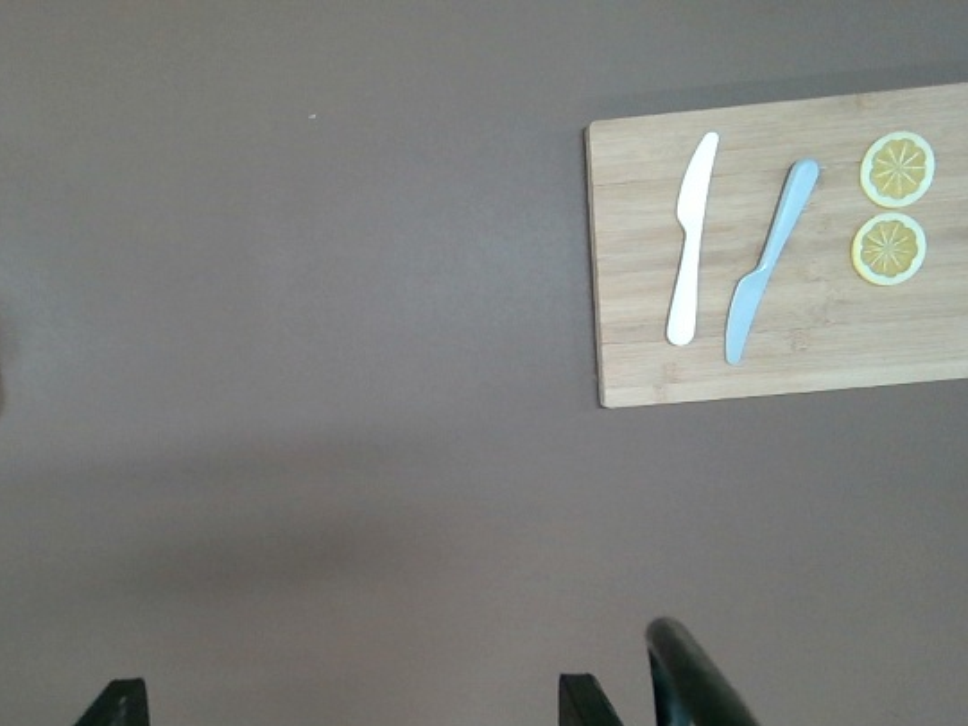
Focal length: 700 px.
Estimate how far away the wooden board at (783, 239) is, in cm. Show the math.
Physical size: about 23.6 cm
Opposite edges: (772, 105), (796, 391)
Apparent size = sqrt((796 - 772)^2 + (391 - 105)^2) = 287 px
Distance = focal length * physical size / apparent size = 700 * 23.6 / 287 = 57.6 cm
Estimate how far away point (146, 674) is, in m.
0.659
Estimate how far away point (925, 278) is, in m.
0.571
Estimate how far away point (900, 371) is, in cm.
58.3
